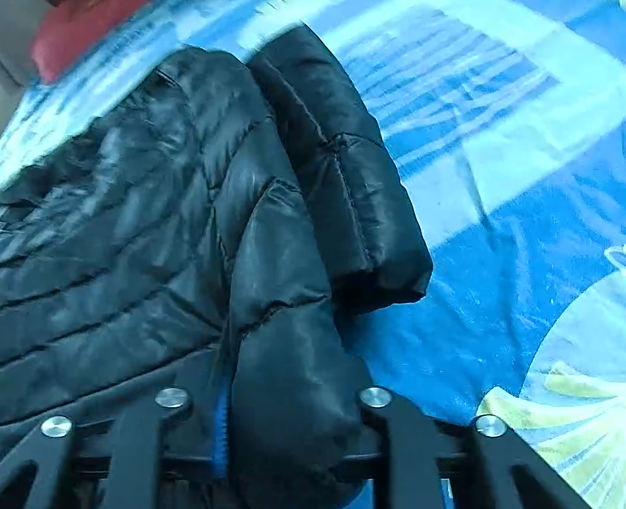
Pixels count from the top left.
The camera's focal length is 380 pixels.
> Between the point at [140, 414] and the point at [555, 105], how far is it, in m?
It's about 0.211 meters.
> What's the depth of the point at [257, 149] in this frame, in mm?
It's 133 millimeters away.
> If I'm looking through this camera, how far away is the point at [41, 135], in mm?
Depth: 568 millimeters.
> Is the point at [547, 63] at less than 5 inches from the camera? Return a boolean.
false
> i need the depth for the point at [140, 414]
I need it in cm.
Close to 7.0 centimeters.
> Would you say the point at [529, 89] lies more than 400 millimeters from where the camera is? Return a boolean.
false
